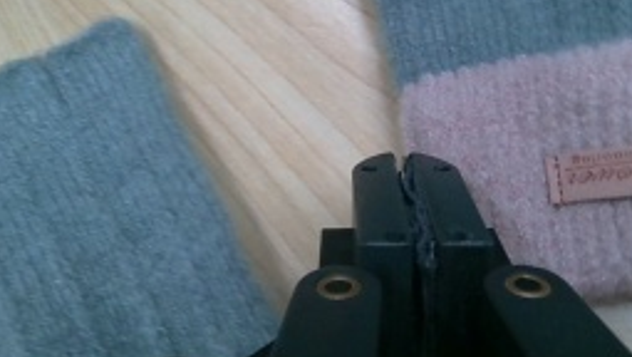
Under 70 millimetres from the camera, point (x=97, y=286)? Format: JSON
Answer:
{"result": false}
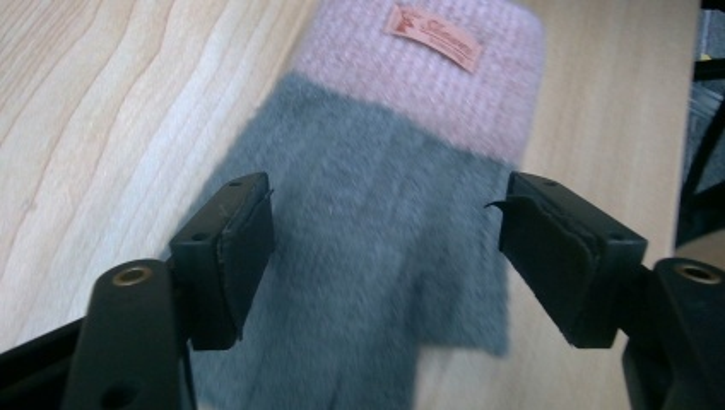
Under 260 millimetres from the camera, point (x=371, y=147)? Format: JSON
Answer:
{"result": true}
